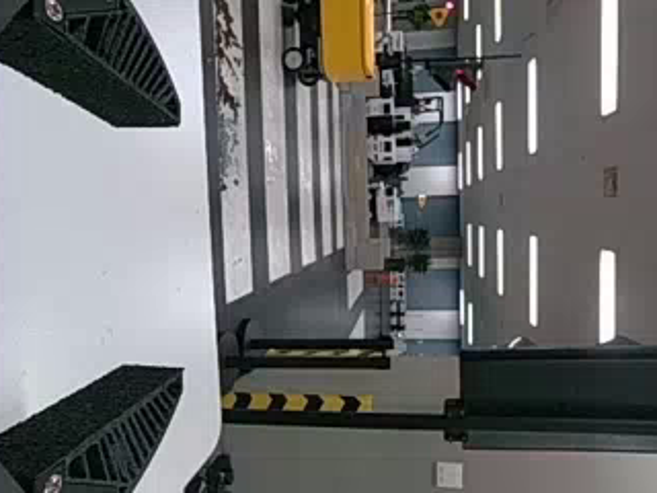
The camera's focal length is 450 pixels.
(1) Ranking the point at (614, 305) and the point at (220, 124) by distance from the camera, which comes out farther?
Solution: point at (614, 305)
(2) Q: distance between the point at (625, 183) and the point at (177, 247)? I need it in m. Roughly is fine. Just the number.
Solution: 3.9
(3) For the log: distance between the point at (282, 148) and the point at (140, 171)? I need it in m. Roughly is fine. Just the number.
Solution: 3.1
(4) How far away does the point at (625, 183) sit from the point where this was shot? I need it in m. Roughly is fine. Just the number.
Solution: 3.4
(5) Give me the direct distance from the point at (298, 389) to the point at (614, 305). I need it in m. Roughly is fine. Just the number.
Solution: 2.8
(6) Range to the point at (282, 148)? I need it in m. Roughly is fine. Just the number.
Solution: 3.5
